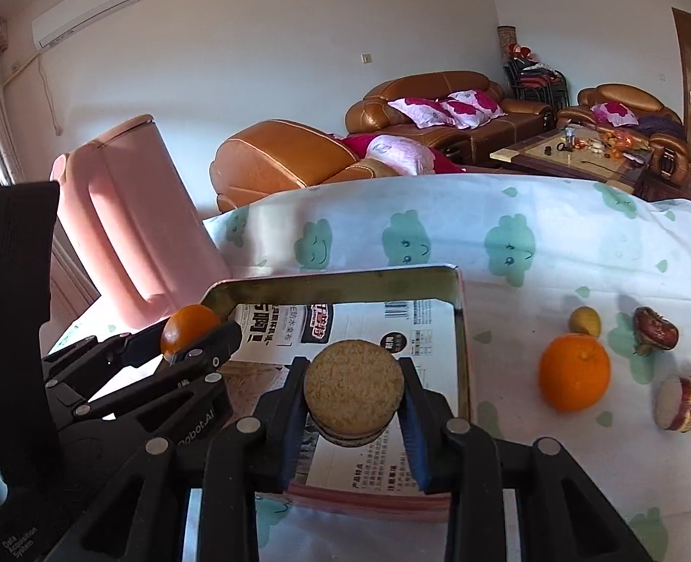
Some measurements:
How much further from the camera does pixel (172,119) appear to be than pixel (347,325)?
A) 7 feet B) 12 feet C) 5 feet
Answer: C
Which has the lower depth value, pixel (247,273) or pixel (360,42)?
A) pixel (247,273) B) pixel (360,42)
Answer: A
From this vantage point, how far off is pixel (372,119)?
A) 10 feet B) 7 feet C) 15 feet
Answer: B
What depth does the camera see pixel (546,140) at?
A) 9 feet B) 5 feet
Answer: B
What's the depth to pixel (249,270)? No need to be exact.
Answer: 1 foot
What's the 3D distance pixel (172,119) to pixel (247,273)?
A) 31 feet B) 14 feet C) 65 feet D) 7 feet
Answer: D
